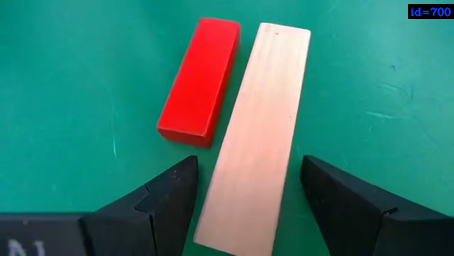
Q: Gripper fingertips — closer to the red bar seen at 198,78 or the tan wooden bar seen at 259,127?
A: It's the tan wooden bar.
